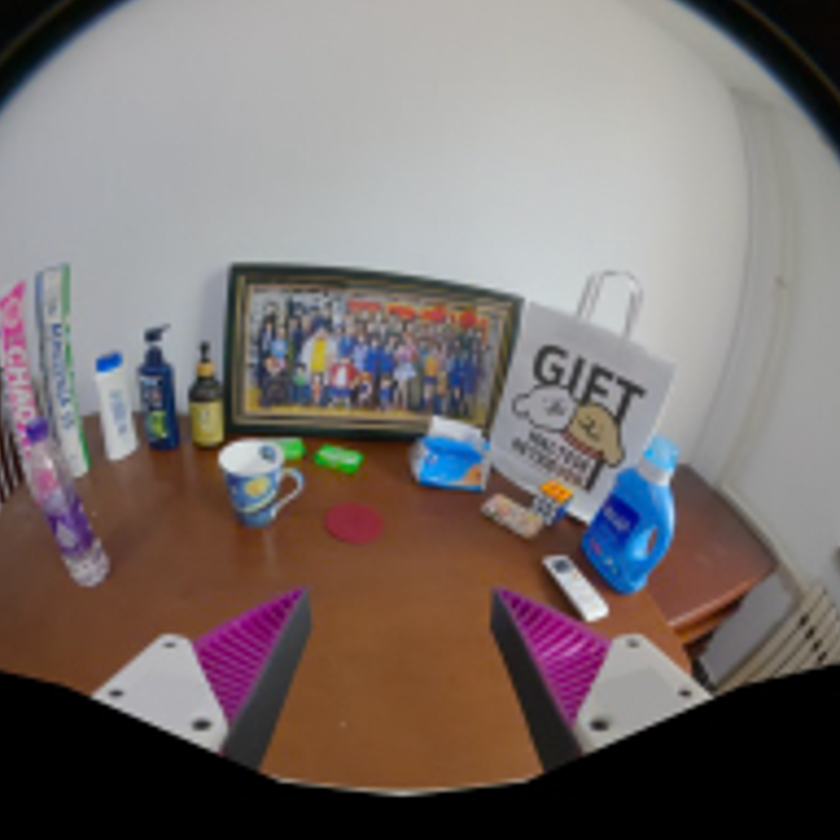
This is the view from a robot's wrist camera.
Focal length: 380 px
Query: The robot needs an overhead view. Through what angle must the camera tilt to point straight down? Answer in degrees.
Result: 65
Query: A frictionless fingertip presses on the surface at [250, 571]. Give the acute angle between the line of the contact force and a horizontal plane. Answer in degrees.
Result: 90
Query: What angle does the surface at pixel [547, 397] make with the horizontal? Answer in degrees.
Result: 87
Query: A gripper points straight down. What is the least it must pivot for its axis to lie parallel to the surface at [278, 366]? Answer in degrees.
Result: 11
